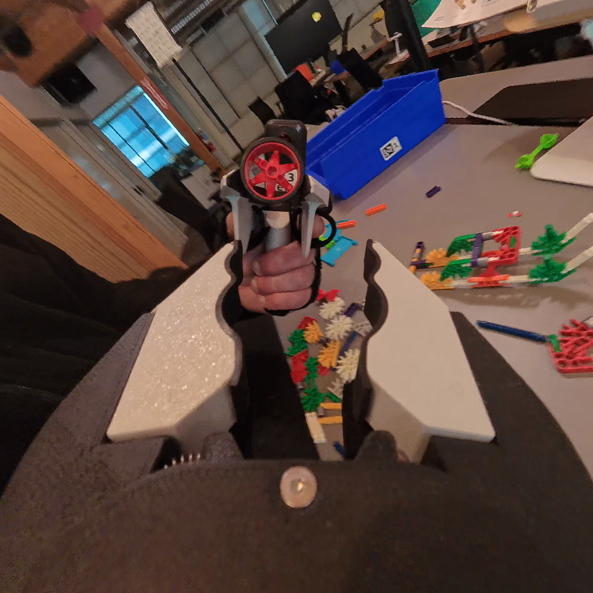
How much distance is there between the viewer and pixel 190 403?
0.224 feet

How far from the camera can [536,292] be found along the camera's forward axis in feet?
0.950

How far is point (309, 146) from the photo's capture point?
755mm

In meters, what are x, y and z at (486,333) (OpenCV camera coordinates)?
(0.182, 0.033, 0.296)

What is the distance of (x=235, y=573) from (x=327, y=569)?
1.2 cm

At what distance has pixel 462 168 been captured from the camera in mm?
479

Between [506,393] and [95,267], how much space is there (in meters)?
0.841

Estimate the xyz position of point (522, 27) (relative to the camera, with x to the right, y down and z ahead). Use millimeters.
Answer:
(249, -296, 310)

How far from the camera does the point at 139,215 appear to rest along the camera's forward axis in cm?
470.3

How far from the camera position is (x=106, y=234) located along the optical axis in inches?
27.46

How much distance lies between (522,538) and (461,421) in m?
0.020

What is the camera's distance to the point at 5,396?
19.8 cm

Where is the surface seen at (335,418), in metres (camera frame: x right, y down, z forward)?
(0.041, 0.121, 0.327)

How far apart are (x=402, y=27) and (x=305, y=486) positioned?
1289mm

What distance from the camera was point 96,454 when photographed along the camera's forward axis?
0.061m

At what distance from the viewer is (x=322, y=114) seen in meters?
4.220
